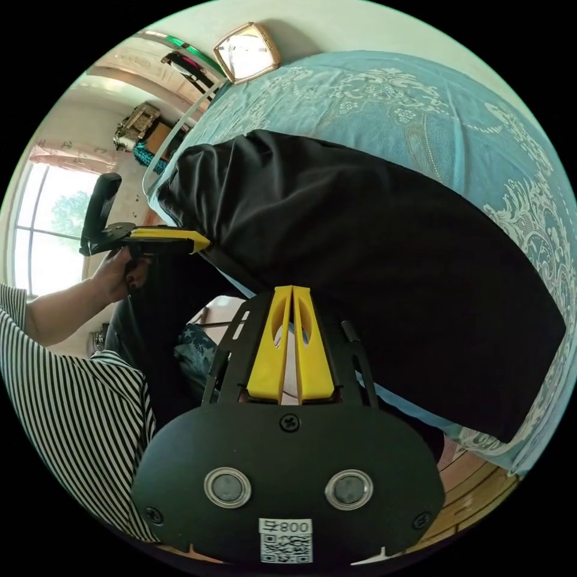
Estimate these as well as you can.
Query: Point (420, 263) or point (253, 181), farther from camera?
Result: Point (253, 181)
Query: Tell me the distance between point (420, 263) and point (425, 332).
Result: 8.2 cm
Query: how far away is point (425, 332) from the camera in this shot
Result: 15.9 cm
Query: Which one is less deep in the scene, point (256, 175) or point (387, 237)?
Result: Point (387, 237)
